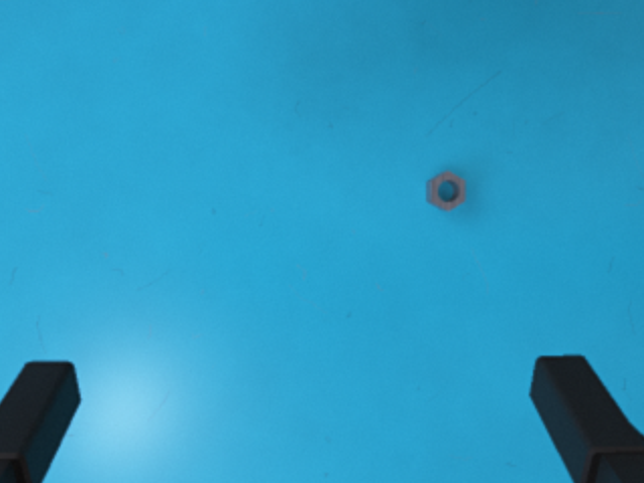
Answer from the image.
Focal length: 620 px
Input: From the camera, how far is the nut at pixel (453, 182)?
Output: 29.1 cm
Input: How far back from the lens is the surface at (455, 477)?
Output: 30.7 cm
Input: How far off is the surface at (596, 164) from whoever took this picture?
Output: 30.5 cm
